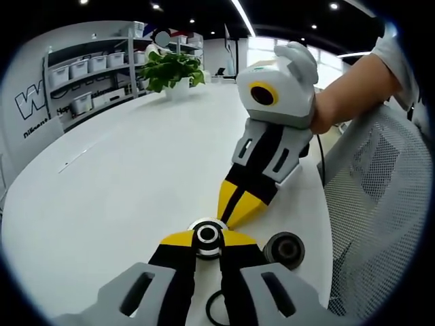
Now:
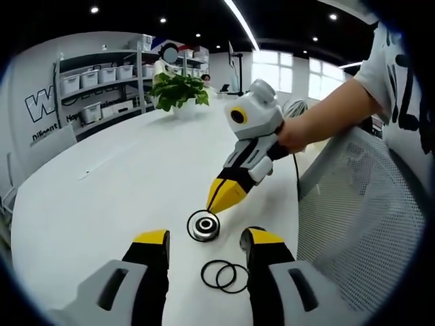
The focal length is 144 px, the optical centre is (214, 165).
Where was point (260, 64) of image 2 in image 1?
[256, 50]
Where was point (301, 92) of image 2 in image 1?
hidden
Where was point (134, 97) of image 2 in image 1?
[126, 85]
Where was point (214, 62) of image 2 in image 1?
[208, 49]
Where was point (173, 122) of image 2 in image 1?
[166, 104]
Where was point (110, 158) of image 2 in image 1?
[92, 146]
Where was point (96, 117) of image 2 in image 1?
[87, 108]
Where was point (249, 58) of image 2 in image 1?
[244, 44]
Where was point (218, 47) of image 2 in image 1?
[213, 33]
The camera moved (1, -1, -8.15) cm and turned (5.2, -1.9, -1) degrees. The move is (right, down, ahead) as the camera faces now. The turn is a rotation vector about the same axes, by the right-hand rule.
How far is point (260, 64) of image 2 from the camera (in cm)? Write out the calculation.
Same point in image 1: (256, 50)
Lens distortion: too large to triangulate
Estimated depth ≈ 398.8 cm
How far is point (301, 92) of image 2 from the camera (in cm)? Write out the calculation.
Same point in image 1: hidden, so can't triangulate
Estimated depth ≈ 388.1 cm
